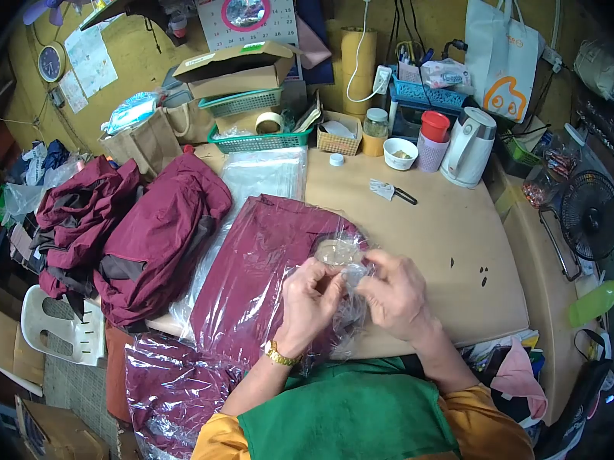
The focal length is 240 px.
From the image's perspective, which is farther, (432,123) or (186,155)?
(186,155)

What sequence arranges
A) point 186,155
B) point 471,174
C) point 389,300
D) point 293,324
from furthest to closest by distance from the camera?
point 186,155
point 471,174
point 293,324
point 389,300

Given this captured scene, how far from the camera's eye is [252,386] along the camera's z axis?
0.281 metres

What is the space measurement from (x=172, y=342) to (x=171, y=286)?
27.2 centimetres

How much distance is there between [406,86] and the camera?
1.743ft

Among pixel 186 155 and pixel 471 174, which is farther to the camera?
pixel 186 155

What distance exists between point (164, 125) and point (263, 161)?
0.371 m

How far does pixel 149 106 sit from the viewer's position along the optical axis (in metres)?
0.571

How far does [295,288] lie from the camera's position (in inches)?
11.30

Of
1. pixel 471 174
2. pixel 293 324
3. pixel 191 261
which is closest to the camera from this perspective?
pixel 293 324

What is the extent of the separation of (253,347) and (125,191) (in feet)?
1.760

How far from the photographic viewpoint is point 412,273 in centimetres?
25.6

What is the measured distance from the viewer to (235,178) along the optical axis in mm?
633

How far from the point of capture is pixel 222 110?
1.951 ft

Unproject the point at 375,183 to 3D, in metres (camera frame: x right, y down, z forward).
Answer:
(0.179, -0.121, 0.593)

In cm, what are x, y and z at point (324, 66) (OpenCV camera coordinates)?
(5.6, -54.2, 64.4)

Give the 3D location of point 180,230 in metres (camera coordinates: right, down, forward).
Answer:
(-0.276, 0.001, 0.463)

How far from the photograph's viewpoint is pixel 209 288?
17.27 inches

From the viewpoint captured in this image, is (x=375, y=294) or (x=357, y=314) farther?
(x=357, y=314)

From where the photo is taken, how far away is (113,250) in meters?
0.450

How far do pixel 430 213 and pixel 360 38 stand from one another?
0.498m

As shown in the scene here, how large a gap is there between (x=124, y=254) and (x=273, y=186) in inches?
16.82

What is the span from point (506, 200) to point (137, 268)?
1.125m
